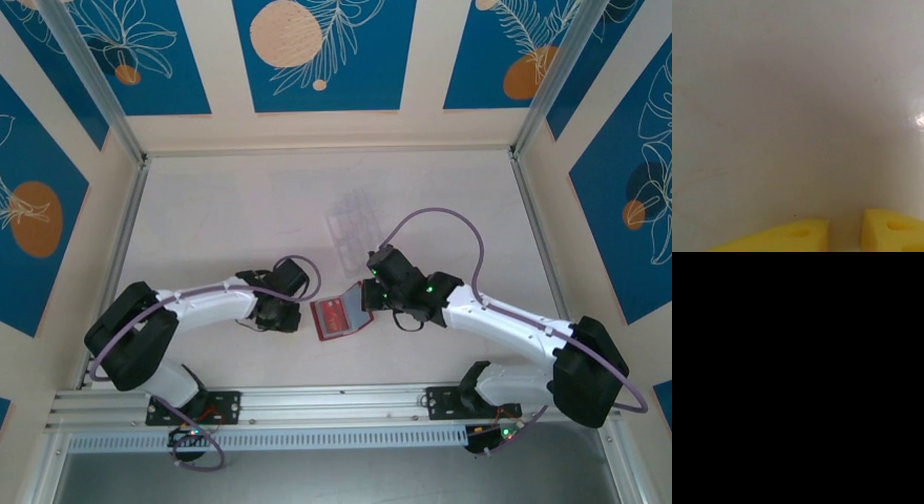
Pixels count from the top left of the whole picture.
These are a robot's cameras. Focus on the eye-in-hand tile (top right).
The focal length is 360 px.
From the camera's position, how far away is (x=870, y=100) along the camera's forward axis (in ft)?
0.24

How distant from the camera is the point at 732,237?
0.287 feet

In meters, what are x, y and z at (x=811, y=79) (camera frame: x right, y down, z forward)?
(0.003, -0.009, 0.071)

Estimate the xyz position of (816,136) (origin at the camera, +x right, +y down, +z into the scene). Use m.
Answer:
(0.004, 0.002, 0.077)

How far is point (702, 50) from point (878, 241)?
5.1 cm

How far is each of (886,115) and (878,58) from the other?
0.042 feet

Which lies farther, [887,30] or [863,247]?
[863,247]

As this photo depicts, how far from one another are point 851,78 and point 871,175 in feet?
0.08

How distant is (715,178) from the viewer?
0.08 metres

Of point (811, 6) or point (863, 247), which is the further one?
point (863, 247)

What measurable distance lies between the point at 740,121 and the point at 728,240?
0.03 meters

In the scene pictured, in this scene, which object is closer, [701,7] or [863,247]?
[701,7]

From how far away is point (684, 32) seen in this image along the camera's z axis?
68mm

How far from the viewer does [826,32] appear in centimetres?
6.7

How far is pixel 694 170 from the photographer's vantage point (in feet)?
0.26

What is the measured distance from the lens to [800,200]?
0.08 metres

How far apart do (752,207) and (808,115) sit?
0.03 meters

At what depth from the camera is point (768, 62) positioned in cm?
7.0

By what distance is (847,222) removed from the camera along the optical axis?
0.282 ft

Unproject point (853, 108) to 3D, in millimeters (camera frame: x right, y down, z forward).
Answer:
(12, -4, 74)
